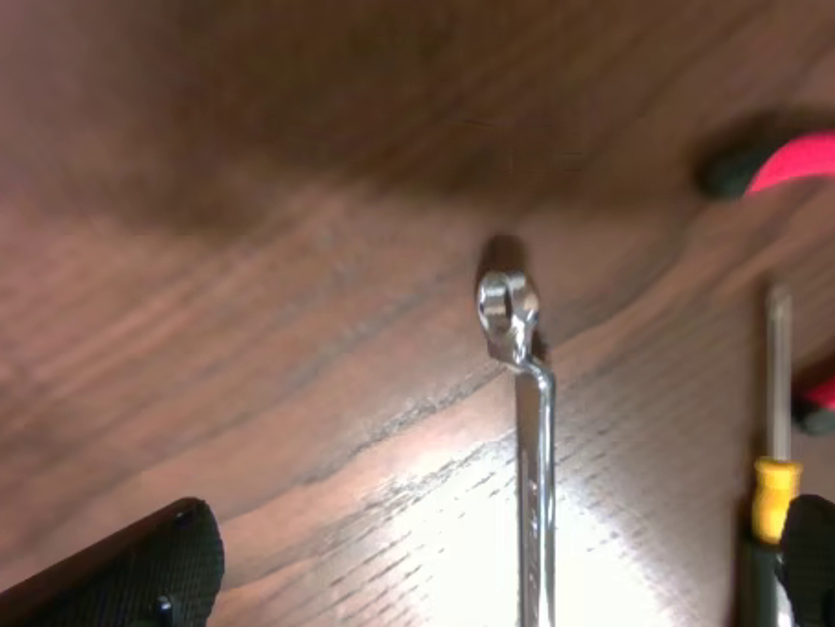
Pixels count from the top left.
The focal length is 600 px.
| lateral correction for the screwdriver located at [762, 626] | right |
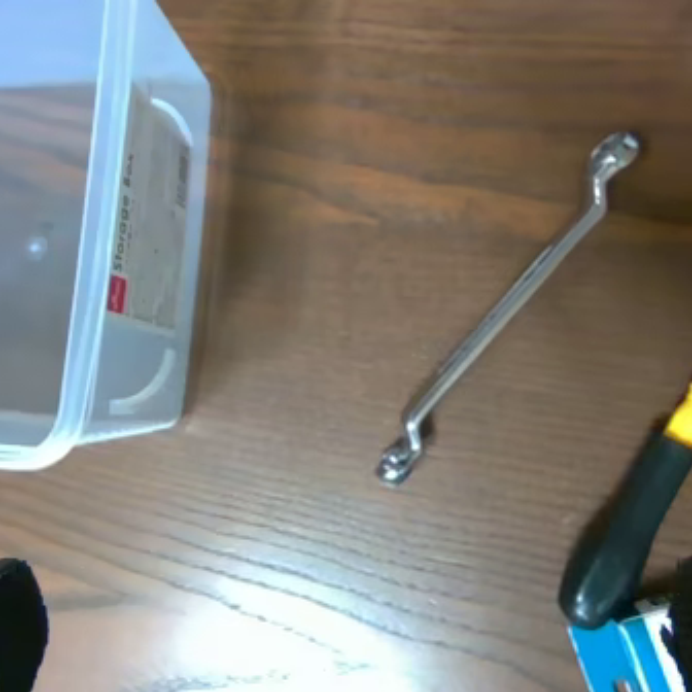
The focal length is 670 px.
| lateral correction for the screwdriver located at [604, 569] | right |
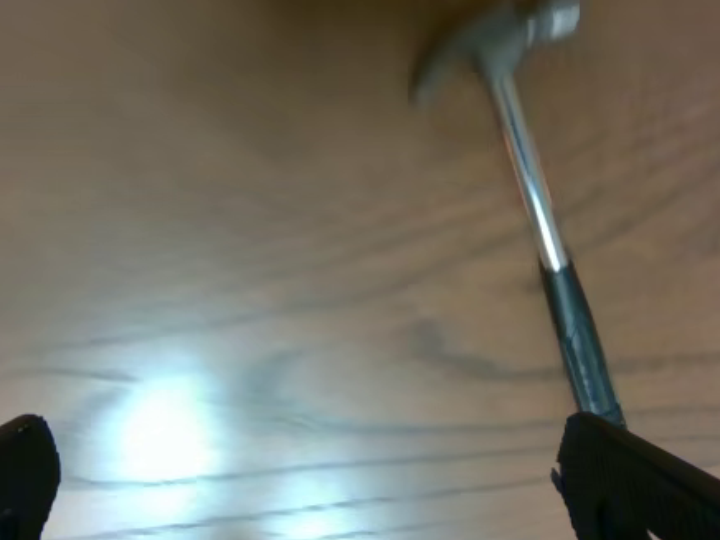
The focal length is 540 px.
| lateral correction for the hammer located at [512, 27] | right |
